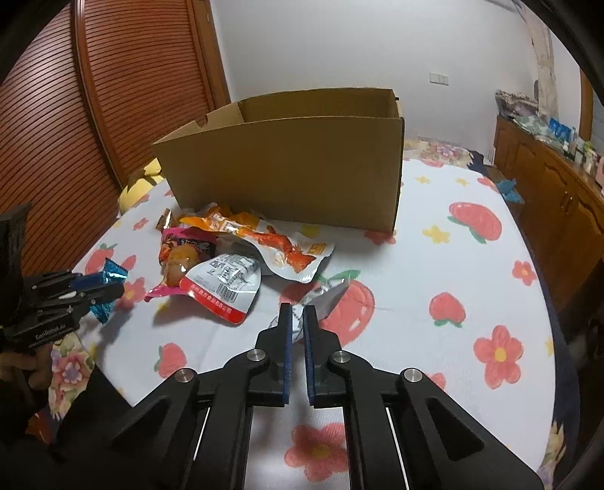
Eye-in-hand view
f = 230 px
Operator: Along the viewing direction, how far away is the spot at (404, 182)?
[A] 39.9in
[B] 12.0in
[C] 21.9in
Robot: B
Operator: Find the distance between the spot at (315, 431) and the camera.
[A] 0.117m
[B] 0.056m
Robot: A
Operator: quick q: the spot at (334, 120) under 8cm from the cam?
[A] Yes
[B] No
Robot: B
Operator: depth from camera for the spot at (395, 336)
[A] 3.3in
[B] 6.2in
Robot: B
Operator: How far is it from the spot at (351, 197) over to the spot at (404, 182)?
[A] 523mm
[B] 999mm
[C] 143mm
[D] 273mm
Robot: C
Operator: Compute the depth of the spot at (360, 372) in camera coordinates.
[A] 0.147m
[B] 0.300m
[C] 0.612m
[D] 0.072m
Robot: D
